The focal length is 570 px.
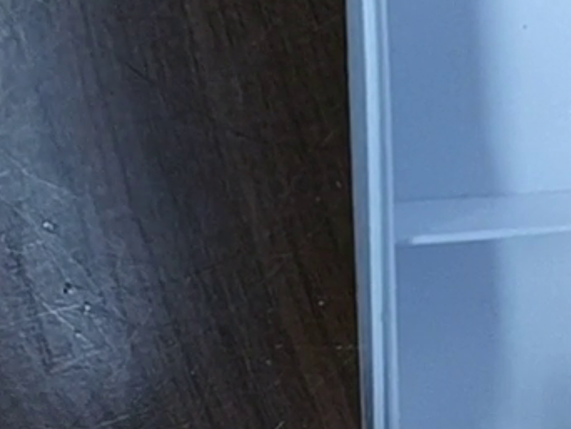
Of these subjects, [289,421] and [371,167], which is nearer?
[371,167]

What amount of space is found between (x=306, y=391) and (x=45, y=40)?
10.6 cm

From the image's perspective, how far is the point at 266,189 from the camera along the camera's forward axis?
12.7 cm

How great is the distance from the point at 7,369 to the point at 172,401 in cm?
4.8

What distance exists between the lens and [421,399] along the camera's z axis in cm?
13.2

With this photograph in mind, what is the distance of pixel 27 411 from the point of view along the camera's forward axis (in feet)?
0.473

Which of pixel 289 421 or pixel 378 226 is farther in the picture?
pixel 289 421

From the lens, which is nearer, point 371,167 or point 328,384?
point 371,167

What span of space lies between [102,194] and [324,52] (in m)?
0.061

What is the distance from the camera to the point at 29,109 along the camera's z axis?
128 mm

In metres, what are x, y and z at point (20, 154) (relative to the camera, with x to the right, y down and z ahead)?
(-0.066, -0.014, 0.129)

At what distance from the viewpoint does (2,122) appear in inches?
5.07

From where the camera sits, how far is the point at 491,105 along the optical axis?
0.384 feet

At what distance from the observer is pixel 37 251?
0.434 ft

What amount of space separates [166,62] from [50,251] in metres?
0.054

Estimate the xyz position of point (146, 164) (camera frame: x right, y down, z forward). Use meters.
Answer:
(-0.032, -0.011, 0.128)

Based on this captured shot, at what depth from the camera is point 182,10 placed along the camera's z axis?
121 millimetres

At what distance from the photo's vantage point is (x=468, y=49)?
0.115 m

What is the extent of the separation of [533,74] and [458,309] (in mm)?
57

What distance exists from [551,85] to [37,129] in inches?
4.78

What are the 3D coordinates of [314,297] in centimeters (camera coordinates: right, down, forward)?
(0.7, 1.9, 13.1)

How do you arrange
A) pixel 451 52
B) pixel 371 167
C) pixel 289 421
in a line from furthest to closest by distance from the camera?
pixel 289 421, pixel 451 52, pixel 371 167

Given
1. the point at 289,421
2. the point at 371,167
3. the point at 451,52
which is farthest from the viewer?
the point at 289,421
